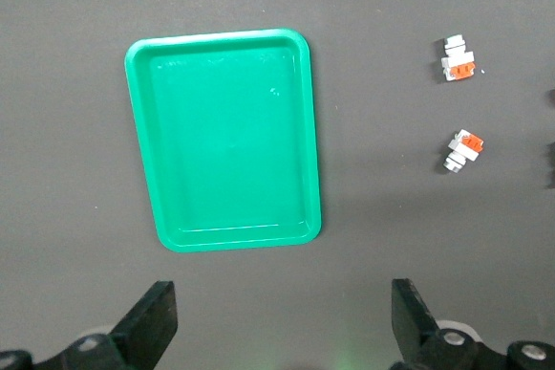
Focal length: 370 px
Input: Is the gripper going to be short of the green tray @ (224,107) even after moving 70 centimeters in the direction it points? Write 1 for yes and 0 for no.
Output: 0
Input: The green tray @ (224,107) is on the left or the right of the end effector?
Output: left
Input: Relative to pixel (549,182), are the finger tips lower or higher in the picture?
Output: lower
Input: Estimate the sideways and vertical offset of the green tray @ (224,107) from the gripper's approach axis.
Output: left: 12.1 centimeters, then up: 11.4 centimeters
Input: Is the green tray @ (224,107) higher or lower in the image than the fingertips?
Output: higher
